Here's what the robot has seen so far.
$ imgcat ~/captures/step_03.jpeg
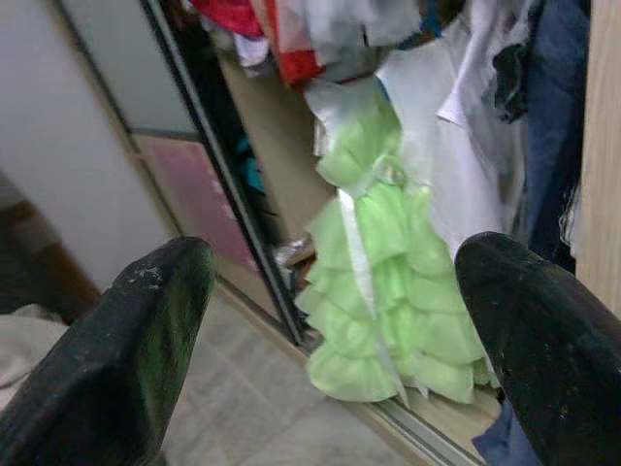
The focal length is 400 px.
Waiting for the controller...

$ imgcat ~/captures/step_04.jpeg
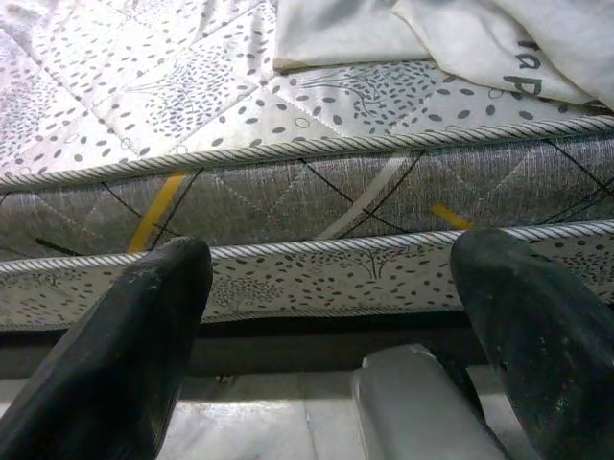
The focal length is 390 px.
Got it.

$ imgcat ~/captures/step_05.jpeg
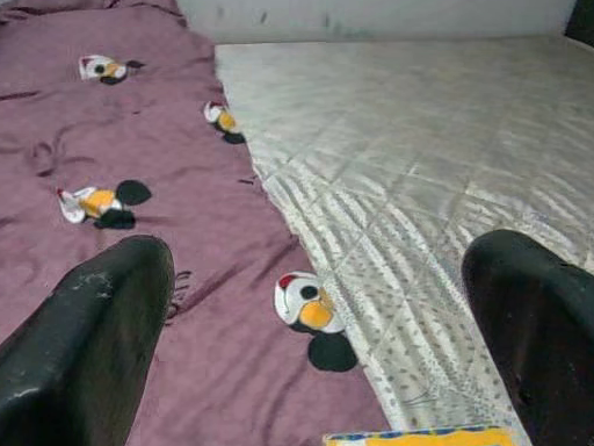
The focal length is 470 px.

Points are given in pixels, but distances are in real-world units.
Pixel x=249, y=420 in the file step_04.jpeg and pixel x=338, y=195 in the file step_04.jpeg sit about 16.6 inches from each other.
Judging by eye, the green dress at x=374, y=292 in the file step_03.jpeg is 28.2 inches from the camera.
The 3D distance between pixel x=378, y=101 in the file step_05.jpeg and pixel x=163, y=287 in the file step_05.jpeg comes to 38.2 inches.
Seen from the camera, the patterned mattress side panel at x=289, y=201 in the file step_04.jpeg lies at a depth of 9.9 inches.
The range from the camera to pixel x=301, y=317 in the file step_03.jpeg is 42.9 inches.
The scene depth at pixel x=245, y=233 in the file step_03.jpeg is 37.8 inches.
